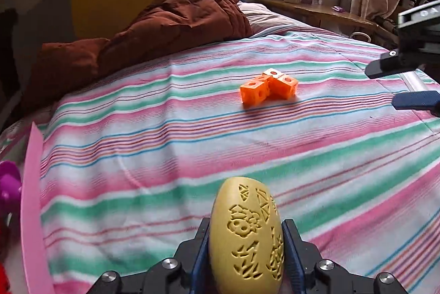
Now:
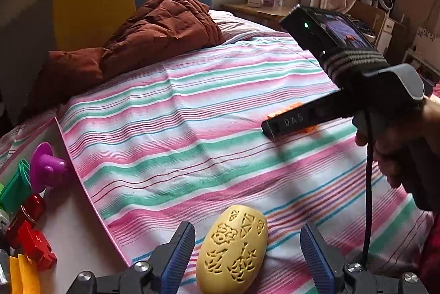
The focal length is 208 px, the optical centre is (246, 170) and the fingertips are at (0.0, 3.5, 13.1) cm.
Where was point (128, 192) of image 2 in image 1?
[73, 249]
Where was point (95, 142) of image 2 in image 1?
[60, 161]
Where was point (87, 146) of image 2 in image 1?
[52, 166]
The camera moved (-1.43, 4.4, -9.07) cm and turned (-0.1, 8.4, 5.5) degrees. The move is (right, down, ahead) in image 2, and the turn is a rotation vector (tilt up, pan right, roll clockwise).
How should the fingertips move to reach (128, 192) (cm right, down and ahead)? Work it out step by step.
In image 1: (73, 249)
Lens distortion: too large to triangulate
Depth ≈ 16.9 cm
Right of the camera ≈ -10.8 cm
Down from the camera ≈ 2.0 cm
From the fingertips = (right, down, depth) - fingertips = (-10.8, 2.0, 16.9) - (0.0, 3.5, 13.1) = (-10.8, -1.5, 3.8) cm
Between the fingers? no
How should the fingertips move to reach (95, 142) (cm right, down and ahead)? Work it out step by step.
In image 1: (60, 161)
Lens distortion: too large to triangulate
Depth ≈ 20.3 cm
Right of the camera ≈ -18.4 cm
Down from the camera ≈ -3.5 cm
From the fingertips = (right, down, depth) - fingertips = (-18.4, -3.5, 20.3) - (0.0, 3.5, 13.1) = (-18.4, -7.0, 7.2) cm
Between the fingers? no
